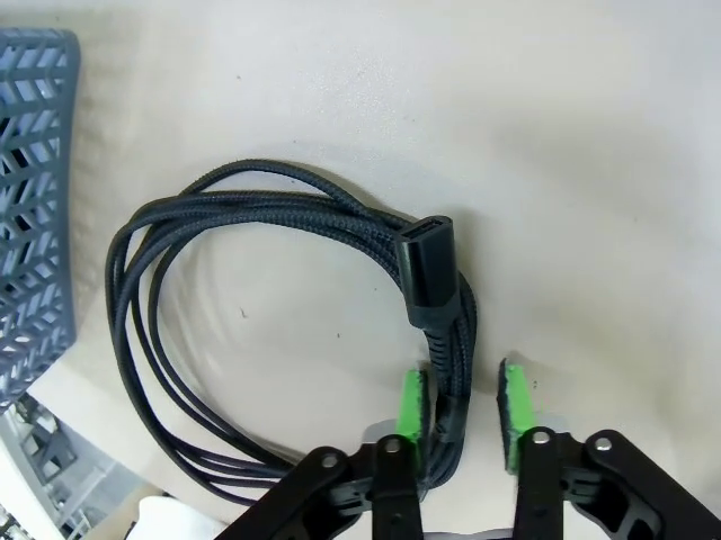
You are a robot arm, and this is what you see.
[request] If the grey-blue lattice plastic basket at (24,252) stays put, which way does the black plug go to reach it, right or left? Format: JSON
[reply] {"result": "left"}
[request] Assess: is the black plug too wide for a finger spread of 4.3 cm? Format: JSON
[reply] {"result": false}
